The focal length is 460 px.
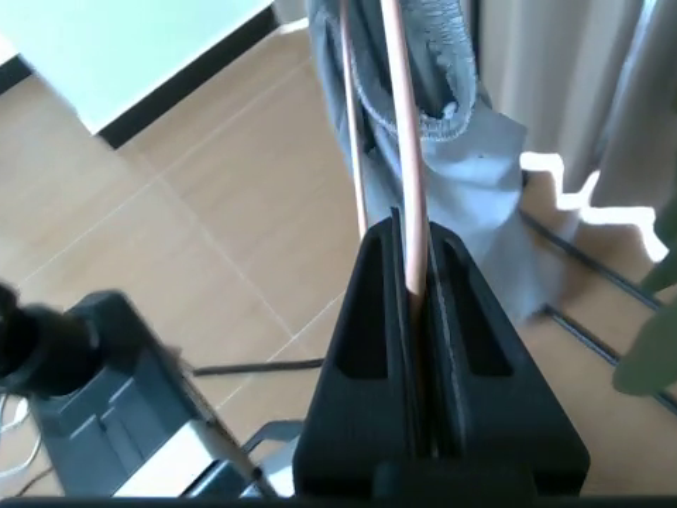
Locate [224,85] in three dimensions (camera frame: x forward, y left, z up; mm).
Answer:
(1701, 405, 611)

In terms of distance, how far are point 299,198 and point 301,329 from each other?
1.306 ft

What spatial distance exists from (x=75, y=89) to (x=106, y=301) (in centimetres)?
137.7

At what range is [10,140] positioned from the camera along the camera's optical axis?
77.51 inches

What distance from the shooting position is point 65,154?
71.53 inches

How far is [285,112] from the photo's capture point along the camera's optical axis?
5.020 feet

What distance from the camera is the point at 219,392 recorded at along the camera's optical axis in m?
1.165

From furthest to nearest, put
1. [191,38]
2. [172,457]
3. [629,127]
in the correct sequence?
[191,38] → [629,127] → [172,457]

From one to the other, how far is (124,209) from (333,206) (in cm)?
74.7

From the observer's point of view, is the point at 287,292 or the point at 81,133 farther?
the point at 81,133

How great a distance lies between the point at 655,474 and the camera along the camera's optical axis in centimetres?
80.4

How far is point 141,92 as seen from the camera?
174.6 centimetres

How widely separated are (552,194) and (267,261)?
30.08 inches

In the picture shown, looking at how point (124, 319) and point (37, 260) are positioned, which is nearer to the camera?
point (124, 319)

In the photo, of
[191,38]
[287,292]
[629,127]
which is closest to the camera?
[629,127]

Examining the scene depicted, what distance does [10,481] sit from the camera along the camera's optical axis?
3.965 ft

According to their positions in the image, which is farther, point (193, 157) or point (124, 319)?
point (193, 157)

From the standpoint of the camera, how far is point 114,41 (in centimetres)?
159.3

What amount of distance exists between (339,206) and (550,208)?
55.3 cm

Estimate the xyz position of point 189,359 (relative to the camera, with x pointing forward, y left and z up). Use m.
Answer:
(1.237, 0.384, -0.275)

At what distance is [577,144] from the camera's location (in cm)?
99.3

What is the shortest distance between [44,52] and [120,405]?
1.447m

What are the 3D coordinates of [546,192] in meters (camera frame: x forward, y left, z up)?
(1.087, -0.511, 0.150)
